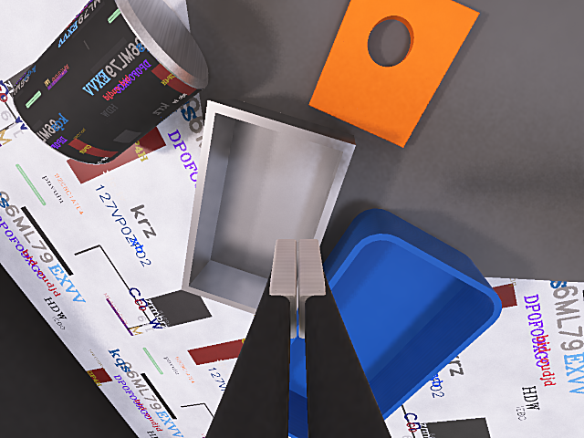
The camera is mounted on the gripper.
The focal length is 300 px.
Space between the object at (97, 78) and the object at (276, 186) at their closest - 1.2 cm
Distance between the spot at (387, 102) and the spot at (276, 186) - 10.6 cm
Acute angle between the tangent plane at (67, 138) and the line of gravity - 60°
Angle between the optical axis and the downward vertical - 24°
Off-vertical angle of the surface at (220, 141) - 0°
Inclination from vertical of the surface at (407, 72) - 90°
